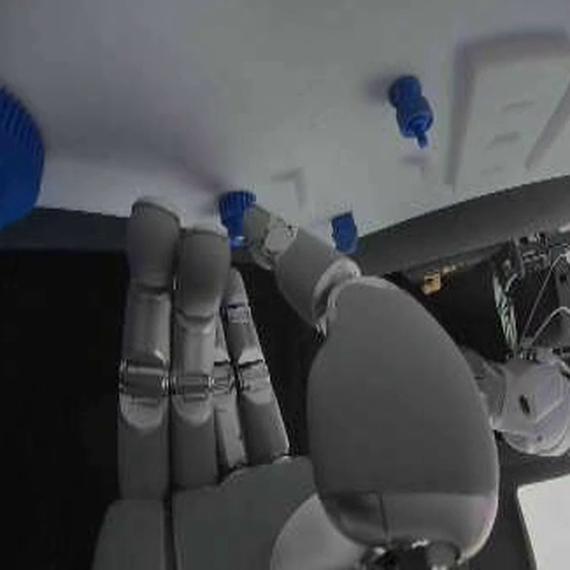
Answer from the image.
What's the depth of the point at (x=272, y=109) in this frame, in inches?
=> Looks like 3.2 inches.
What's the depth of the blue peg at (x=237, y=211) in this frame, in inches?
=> Looks like 4.8 inches.
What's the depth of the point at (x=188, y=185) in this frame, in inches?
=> Looks like 4.3 inches.
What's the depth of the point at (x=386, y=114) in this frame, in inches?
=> Looks like 3.5 inches.
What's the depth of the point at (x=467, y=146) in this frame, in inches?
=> Looks like 3.9 inches.
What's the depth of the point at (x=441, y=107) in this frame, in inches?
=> Looks like 3.2 inches.
